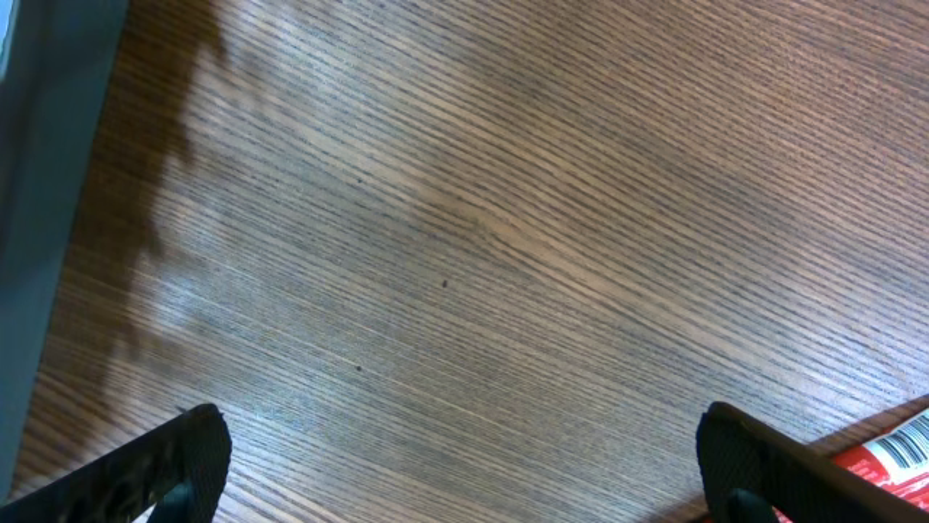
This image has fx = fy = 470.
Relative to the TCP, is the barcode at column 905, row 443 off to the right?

yes

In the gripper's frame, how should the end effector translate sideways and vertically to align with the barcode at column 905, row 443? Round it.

Shift 15 cm to the right and 5 cm down.

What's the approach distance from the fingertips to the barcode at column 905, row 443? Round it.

4 cm more.

